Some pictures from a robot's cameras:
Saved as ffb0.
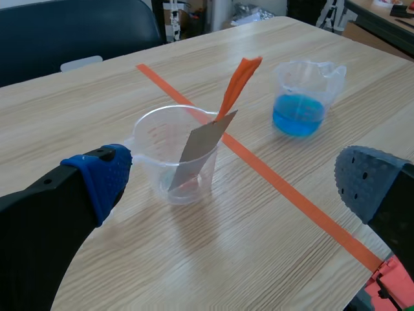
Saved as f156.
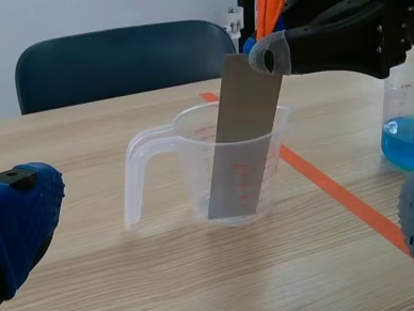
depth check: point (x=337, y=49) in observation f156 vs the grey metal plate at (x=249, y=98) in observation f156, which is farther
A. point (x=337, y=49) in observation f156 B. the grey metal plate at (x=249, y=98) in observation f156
B. the grey metal plate at (x=249, y=98) in observation f156
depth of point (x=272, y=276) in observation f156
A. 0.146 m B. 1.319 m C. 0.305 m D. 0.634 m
C. 0.305 m
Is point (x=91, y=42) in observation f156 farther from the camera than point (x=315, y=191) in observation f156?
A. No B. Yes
B. Yes
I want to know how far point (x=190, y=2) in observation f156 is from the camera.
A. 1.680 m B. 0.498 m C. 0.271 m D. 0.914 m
A. 1.680 m
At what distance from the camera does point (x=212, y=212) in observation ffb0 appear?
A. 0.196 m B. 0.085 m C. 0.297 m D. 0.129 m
C. 0.297 m
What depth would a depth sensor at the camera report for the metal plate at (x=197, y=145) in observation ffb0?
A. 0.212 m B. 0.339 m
A. 0.212 m
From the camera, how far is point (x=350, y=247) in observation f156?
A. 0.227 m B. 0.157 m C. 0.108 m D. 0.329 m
D. 0.329 m
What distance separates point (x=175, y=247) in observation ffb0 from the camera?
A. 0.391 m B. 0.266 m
B. 0.266 m
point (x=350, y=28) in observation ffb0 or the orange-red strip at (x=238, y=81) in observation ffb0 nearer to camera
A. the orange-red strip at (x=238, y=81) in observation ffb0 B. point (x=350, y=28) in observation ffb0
A. the orange-red strip at (x=238, y=81) in observation ffb0
